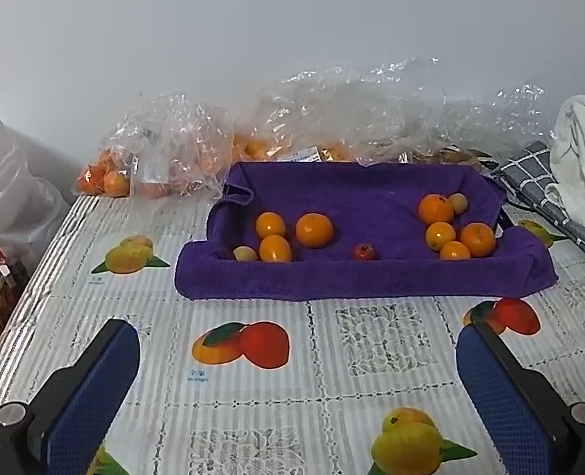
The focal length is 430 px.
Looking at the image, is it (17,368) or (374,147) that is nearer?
(17,368)

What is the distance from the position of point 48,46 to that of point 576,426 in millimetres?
729

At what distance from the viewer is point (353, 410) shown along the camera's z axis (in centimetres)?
30.8

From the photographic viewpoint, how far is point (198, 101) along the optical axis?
0.62m

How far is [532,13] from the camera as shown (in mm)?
544

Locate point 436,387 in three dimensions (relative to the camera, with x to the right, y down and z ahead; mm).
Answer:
(116, 124, 321)

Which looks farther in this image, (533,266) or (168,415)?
(533,266)

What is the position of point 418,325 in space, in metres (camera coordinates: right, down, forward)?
(0.115, 0.082, 0.376)

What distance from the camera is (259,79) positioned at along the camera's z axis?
23.85 inches

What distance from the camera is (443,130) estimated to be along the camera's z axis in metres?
0.54

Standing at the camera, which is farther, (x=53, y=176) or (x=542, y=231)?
(x=53, y=176)

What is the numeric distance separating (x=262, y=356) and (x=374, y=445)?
0.398 feet

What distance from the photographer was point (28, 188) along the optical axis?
1.864ft

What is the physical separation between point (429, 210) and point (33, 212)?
0.58 m

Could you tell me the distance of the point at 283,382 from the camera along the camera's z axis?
0.33 m

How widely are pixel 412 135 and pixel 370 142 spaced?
6.2 centimetres

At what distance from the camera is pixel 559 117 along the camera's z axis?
21.39 inches

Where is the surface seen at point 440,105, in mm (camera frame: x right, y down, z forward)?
(210, -184, 557)

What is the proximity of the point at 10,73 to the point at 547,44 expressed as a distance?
908 millimetres

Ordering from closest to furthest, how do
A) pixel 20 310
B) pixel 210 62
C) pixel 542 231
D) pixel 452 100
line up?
pixel 20 310
pixel 542 231
pixel 210 62
pixel 452 100

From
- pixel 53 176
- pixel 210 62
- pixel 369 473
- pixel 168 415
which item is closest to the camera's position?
pixel 369 473

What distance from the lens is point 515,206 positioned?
1.764ft

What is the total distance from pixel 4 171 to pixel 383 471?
1.966 feet
